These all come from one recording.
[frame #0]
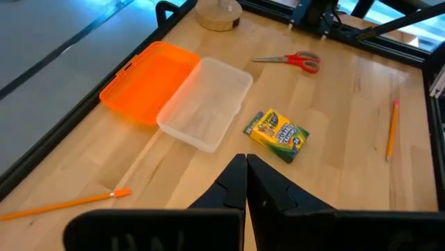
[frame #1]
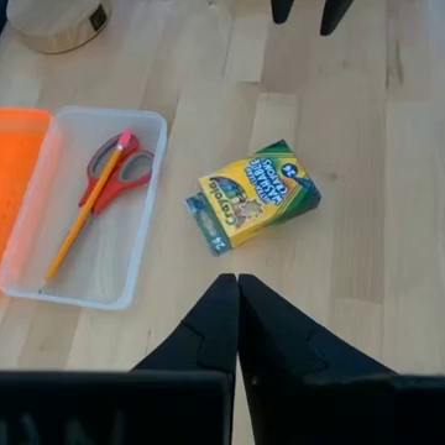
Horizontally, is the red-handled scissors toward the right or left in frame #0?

right

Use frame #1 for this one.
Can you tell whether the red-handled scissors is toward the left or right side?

left

